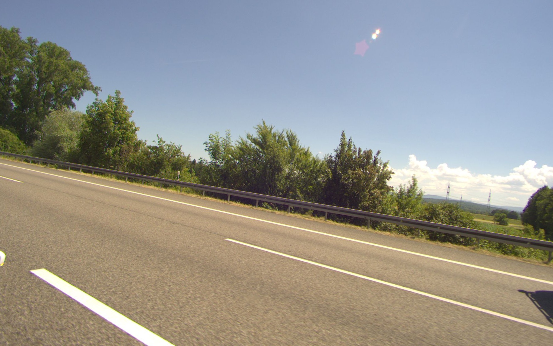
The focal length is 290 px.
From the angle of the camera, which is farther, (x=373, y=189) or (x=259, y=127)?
(x=259, y=127)

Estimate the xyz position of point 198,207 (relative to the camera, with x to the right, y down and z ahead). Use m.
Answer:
(-3.36, 1.44, 12.59)

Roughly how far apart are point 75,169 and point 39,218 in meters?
27.4

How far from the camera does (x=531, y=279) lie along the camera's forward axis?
7238mm

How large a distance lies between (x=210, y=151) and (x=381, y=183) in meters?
11.4

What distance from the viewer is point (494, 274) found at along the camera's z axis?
6877 millimetres

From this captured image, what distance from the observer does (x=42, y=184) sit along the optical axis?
13.9m

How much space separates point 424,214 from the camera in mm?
14613

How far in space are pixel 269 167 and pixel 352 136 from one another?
5.31m

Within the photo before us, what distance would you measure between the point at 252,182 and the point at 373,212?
7.61m

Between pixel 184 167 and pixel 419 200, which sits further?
pixel 184 167

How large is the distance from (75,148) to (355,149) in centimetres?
3097

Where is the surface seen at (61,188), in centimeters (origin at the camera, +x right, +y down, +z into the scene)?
(-960, 68, 1302)

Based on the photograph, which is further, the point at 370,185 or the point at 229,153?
the point at 229,153

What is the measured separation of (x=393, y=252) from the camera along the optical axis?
814 centimetres

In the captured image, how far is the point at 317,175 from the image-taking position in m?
18.0

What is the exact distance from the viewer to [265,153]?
61.6 feet

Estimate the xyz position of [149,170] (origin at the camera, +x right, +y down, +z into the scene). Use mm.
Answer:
(-10960, -203, 25313)

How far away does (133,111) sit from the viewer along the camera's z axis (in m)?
30.1

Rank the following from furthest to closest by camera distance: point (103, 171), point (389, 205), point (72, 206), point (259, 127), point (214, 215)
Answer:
point (103, 171), point (259, 127), point (389, 205), point (214, 215), point (72, 206)

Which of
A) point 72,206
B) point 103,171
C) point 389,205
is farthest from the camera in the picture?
point 103,171

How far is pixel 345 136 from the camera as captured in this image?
16476 mm

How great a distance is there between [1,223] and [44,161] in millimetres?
28003
